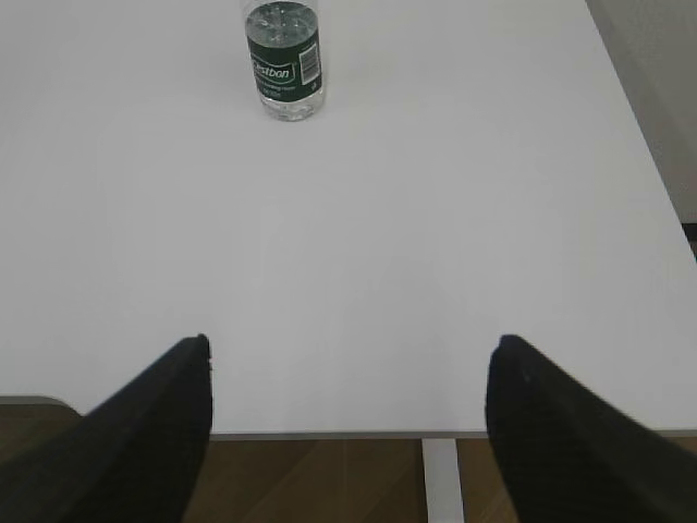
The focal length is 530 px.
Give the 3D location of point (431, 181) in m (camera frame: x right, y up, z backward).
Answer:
(0.065, 0.048, -0.429)

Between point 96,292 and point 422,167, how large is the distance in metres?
0.26

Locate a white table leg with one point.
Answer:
[440, 479]

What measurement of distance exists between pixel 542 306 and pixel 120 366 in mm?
281

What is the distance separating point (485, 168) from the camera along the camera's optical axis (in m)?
0.44

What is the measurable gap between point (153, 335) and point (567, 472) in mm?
323

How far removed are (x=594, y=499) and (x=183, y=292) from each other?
1.108 ft

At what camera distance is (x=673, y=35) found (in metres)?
0.76

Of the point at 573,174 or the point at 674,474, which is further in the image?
the point at 573,174

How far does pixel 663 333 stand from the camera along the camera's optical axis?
35.3 centimetres

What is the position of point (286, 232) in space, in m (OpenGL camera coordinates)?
(-0.048, 0.007, -0.403)

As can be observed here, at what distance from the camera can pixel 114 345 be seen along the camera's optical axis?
0.35 m

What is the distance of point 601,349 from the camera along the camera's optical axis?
0.35 m

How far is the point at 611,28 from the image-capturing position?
768mm

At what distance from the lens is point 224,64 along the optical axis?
512mm

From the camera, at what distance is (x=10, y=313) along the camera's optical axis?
366 millimetres

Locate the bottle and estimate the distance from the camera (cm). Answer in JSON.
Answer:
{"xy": [284, 60], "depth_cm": 41.4}

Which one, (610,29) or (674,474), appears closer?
(674,474)

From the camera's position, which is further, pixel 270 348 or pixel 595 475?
pixel 270 348
